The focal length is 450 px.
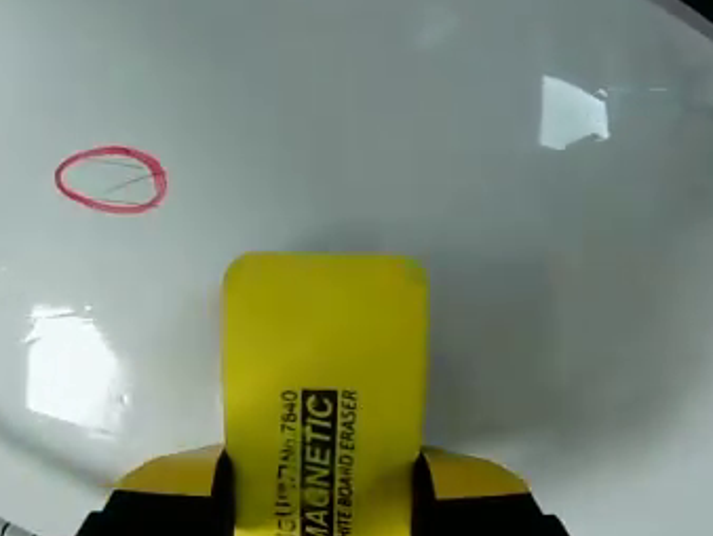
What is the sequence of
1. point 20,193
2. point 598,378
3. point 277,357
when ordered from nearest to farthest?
point 277,357
point 20,193
point 598,378

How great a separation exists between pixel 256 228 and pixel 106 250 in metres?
0.05

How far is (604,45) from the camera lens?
0.15 metres

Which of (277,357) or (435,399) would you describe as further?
(435,399)

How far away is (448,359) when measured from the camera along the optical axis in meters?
0.14

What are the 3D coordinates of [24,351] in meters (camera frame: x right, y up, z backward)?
(-0.115, -0.030, -0.122)

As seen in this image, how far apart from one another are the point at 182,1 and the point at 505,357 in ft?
0.55

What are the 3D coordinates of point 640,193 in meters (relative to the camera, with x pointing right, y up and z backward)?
(0.113, 0.029, -0.149)

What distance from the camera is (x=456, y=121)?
0.462 ft

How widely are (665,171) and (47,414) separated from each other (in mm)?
257

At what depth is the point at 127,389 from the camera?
12.6 centimetres

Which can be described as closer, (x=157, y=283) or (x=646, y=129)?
(x=157, y=283)

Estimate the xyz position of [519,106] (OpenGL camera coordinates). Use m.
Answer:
(0.059, 0.057, -0.144)

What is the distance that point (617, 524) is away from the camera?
0.14m

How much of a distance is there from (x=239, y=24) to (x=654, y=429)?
22.6 cm

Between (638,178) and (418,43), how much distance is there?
0.329ft

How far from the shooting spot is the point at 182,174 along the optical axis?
13.0 cm

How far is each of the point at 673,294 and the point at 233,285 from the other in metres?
0.17

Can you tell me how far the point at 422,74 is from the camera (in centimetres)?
14.0

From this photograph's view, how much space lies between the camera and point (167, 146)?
0.426 feet

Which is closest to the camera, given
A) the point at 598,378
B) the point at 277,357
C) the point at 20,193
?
the point at 277,357

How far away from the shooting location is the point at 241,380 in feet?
0.30
